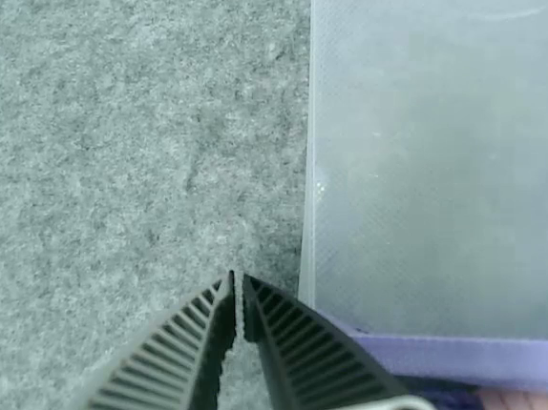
Along the viewing direction, how far away is point (143, 381)?
Depth: 87 mm.
Which of point (55, 82) or point (507, 306) is the shorter distance from the camera?
That's point (507, 306).
Who's farther from the camera here, point (276, 216) or point (267, 338)?
Point (276, 216), it's more distant.
Is it point (385, 290) or point (306, 20) that's farther from the camera?
Point (306, 20) is the farther one.
How long would a straight line from point (143, 381) to point (55, 82) be?
My estimate is 163 mm.
